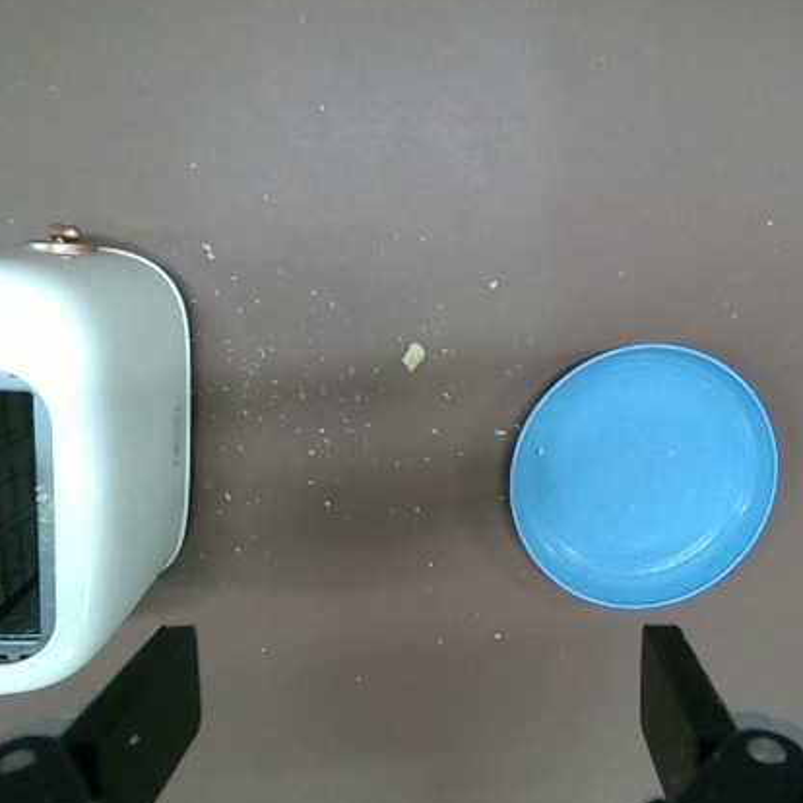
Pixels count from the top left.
Would turning the camera to the left make the toaster drift toward the edge of the frame?
A) yes
B) no
Answer: B
A crop window starts centred on the image; to move it farther from the toaster, should it slide right or left?
A) left
B) right
Answer: B
